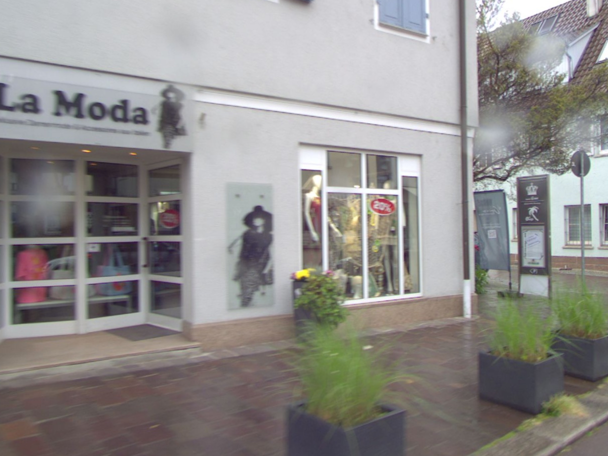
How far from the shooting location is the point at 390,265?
827 centimetres

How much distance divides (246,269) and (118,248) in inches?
133

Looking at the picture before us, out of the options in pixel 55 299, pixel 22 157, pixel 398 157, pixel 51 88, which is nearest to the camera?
pixel 51 88

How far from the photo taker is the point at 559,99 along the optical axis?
10.6 m

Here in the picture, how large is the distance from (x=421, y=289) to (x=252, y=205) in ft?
10.8

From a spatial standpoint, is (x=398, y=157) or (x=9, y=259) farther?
(x=398, y=157)

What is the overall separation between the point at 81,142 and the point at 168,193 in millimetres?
1493

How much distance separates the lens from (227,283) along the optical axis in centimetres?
595

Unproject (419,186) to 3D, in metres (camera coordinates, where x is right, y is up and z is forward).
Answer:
(1.82, 0.64, 7.93)

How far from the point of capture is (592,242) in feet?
60.1

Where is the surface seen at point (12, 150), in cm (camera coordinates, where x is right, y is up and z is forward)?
(-354, 90, 591)

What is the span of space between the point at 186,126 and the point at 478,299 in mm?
7018

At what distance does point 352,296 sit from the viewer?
746 centimetres

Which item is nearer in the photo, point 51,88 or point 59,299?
point 51,88

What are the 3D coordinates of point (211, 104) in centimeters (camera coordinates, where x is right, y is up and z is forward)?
(-110, 142, 589)

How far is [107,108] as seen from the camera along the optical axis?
5199 millimetres

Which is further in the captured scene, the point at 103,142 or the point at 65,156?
the point at 65,156

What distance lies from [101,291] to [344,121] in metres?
4.06

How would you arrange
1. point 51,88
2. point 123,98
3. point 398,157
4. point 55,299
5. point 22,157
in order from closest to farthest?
point 51,88 < point 123,98 < point 22,157 < point 55,299 < point 398,157

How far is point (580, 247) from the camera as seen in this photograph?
18.5 m

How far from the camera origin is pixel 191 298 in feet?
19.4

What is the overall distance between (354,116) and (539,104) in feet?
24.2

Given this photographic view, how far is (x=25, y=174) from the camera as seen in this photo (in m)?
12.6
